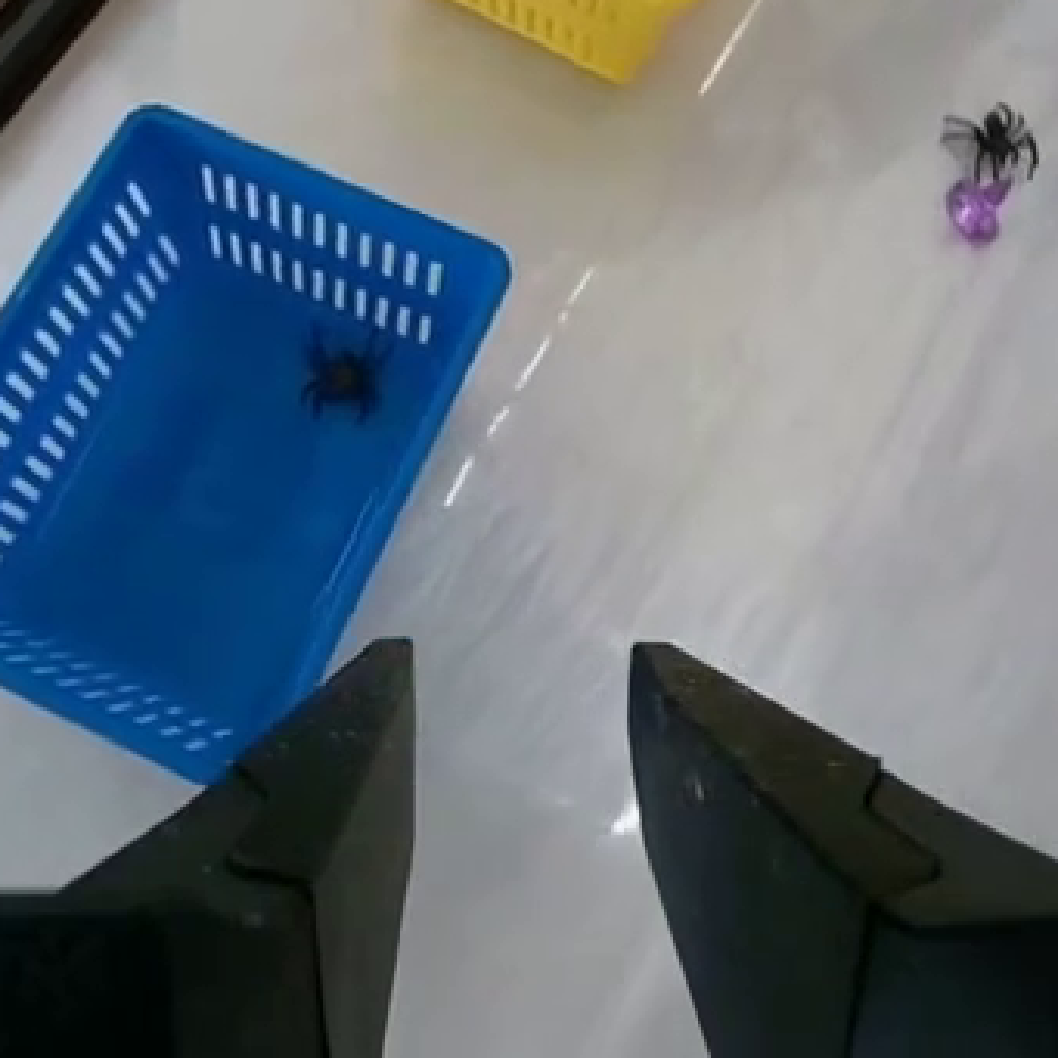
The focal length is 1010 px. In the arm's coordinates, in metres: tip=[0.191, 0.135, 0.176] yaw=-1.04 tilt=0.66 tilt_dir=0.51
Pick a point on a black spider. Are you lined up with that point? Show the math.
Black spider: at (339, 370)
Where the gripper would land if lowered straight down: (461, 777)
Gap right in the picture ≈ -0.036 m
Gap up in the picture ≈ 0.120 m
Picture right, in the arm's axes = (cos(yaw), sin(yaw)) = (cos(-1.04), sin(-1.04)) = (0.506, -0.862)
Picture up, in the arm's axes = (-sin(yaw), cos(yaw)) = (0.862, 0.506)
Move = gap right × picture right + gap up × picture up = -0.036 × (0.506, -0.862) + 0.120 × (0.862, 0.506) = (0.085, 0.092) m
Target = tip + move = (0.191, 0.135) + (0.085, 0.092) = (0.276, 0.227) m
Length of the move = √(0.085² + 0.092²) = 0.125 m
Lined up (within 0.02 m)? 0.125 ≥ 0.02, so no
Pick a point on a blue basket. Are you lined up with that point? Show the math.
Blue basket: at (181, 442)
Where the gripper would land if lowered straight down: (461, 777)
Gap right in the picture ≈ -0.084 m
Gap up in the picture ≈ 0.097 m
Picture right, in the arm's axes = (cos(yaw), sin(yaw)) = (cos(-1.04), sin(-1.04)) = (0.506, -0.862)
Picture up, in the arm's axes = (-sin(yaw), cos(yaw)) = (0.862, 0.506)
Move = gap right × picture right + gap up × picture up = -0.084 × (0.506, -0.862) + 0.097 × (0.862, 0.506) = (0.041, 0.121) m
Target = tip + move = (0.191, 0.135) + (0.041, 0.121) = (0.232, 0.256) m
Length of the move = √(0.041² + 0.121²) = 0.128 m
Lined up (within 0.02 m)? 0.128 ≥ 0.02, so no
